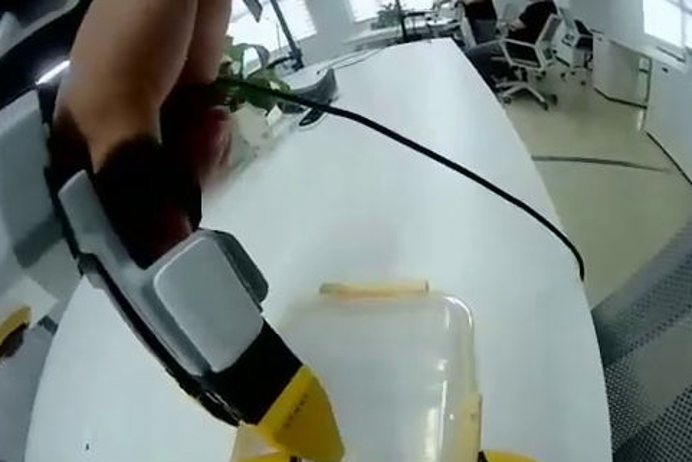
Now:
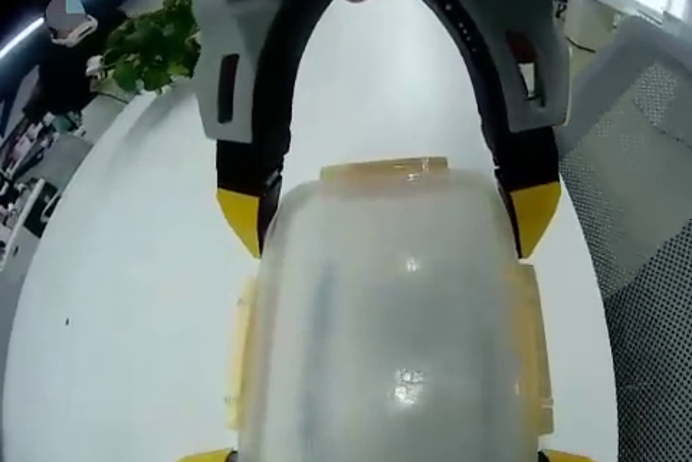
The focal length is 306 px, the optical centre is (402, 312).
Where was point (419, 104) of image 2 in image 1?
[442, 287]
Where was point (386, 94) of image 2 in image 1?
[402, 261]
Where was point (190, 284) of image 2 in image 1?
out of view
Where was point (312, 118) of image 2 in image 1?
[314, 295]
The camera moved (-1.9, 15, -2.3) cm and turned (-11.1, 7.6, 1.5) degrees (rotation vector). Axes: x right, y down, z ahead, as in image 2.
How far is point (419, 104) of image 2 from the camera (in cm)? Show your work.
Match in image 1: (442, 287)
Lens distortion: too large to triangulate
Depth by eye ≈ 26.8 cm
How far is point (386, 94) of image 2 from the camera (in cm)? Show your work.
Match in image 1: (402, 261)
Lens distortion: too large to triangulate
Depth by eye ≈ 28.2 cm
